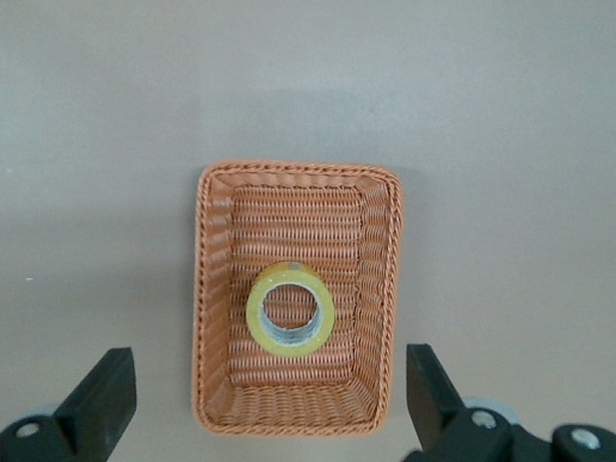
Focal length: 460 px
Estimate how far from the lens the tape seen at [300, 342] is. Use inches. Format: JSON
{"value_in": 23.0}
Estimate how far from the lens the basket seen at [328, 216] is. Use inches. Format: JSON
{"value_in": 23.7}
